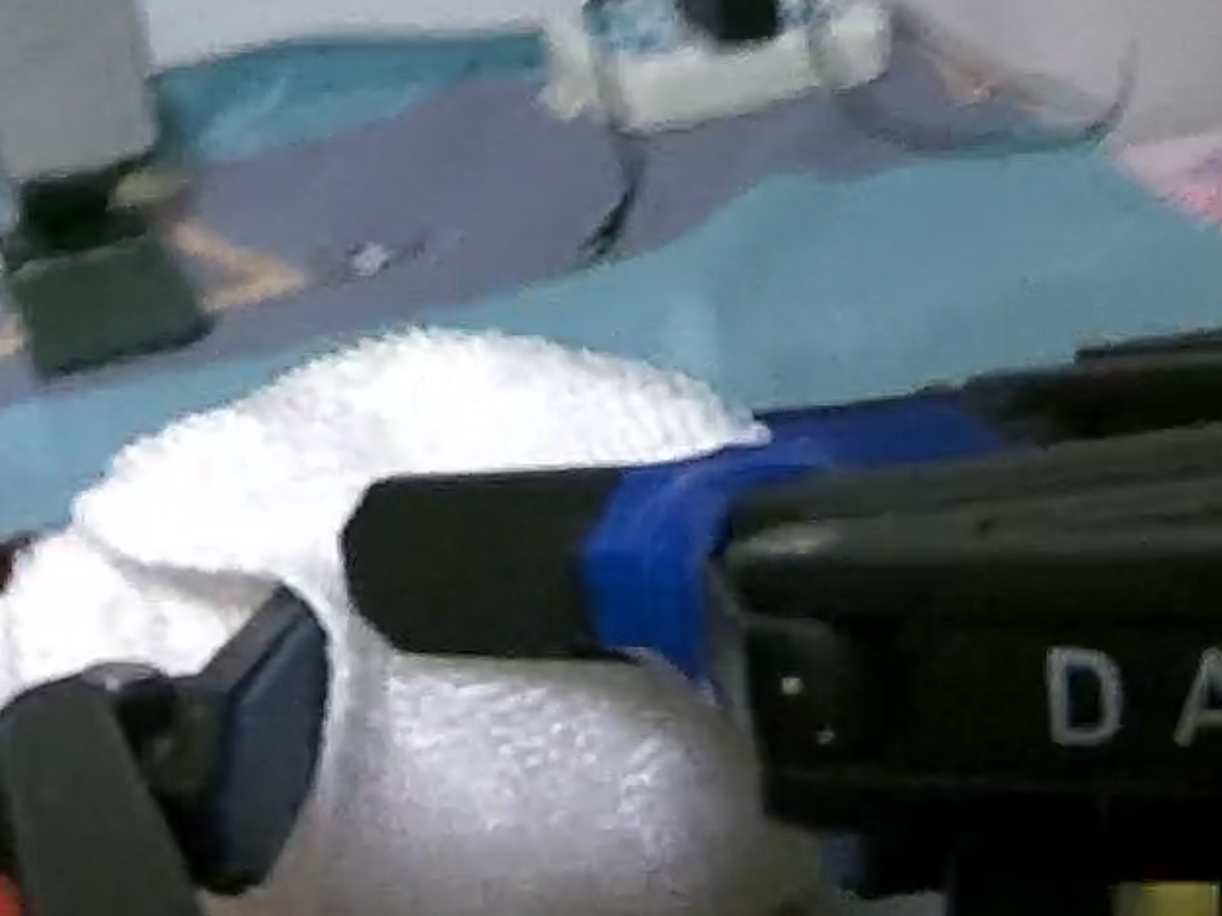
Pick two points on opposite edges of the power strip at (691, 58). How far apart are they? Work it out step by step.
True size ≈ 16.6 cm
Endpoints: (548, 60), (889, 56)
Size in pixels = √((889 − 548)² + (60 − 56)²) = 341 px
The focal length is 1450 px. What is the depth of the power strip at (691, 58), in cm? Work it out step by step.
Depth = focal length × true size / size in pixels = 1450 × 16.6 / 341 = 70.6 cm
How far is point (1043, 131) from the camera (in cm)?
66.2
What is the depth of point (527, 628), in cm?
13.0
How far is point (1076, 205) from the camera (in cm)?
60.1
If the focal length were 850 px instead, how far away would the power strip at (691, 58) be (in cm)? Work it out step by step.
Depth = focal length × true size / size in pixels = 850 × 16.6 / 341 = 41.4 cm
